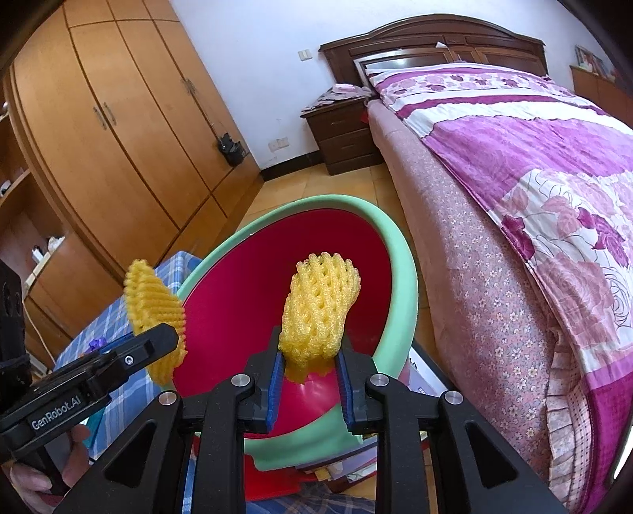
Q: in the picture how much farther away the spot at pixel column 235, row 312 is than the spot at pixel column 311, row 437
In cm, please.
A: About 19 cm
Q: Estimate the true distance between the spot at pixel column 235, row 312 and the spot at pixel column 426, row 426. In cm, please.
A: About 28 cm
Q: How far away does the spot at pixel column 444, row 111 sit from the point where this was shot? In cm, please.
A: About 61 cm
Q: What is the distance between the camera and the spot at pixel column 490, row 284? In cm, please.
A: About 25 cm
